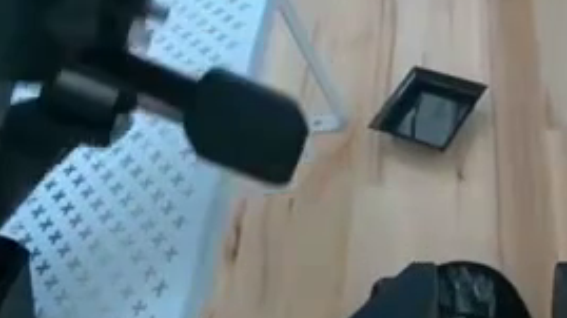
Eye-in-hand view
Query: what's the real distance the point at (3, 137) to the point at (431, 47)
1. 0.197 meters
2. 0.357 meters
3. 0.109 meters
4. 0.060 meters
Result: 2
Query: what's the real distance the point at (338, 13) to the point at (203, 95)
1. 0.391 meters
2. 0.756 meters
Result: 1
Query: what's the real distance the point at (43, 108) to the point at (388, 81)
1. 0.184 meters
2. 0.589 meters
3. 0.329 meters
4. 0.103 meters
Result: 3
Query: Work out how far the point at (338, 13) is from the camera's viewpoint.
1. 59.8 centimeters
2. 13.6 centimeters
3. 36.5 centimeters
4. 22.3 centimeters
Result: 1
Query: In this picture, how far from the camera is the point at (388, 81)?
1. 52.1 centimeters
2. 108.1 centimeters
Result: 1
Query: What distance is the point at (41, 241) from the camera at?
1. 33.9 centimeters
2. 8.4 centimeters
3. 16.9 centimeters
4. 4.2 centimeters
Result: 1
